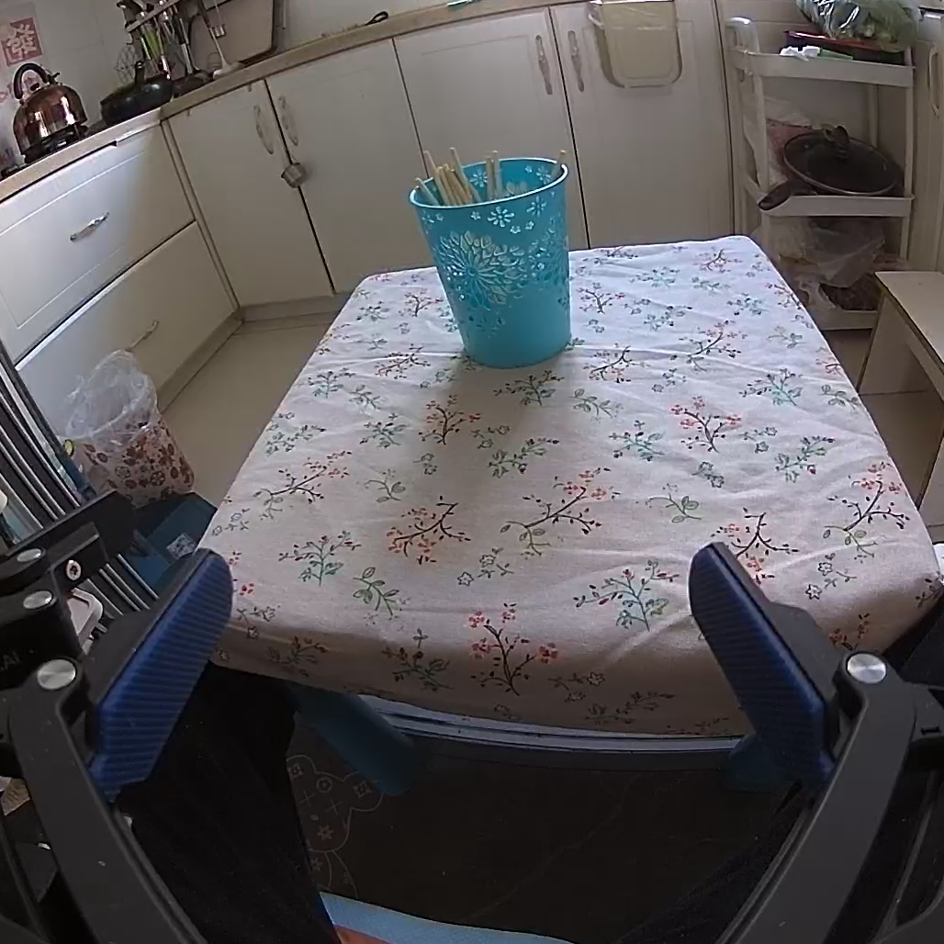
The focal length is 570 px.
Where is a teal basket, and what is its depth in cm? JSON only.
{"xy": [500, 255], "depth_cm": 42.9}
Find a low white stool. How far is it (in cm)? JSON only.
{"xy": [933, 339], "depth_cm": 62.7}
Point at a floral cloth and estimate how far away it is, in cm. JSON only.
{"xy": [433, 529], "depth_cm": 36.6}
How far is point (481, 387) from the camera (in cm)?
48.8
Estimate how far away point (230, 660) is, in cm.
34.3
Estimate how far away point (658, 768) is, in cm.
53.7
